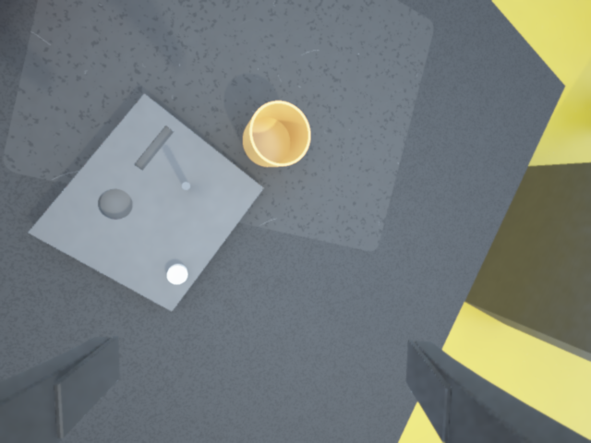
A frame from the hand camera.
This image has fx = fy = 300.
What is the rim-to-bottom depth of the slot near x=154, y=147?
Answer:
0.004m
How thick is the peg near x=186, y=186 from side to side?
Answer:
0.006m
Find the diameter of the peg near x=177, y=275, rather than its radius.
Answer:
0.017m
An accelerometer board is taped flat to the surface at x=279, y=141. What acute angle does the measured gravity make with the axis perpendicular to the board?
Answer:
0 deg
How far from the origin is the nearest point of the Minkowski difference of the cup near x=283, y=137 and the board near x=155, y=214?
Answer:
0.017m
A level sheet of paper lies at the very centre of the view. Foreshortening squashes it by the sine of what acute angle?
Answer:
70 deg
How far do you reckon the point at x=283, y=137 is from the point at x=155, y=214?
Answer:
0.152m
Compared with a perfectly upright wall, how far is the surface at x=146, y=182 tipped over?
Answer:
90 deg
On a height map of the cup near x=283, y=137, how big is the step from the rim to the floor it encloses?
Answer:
0.048m
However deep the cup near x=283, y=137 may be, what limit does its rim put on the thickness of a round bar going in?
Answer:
0.054m
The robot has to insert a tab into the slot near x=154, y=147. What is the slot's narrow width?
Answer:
0.009m
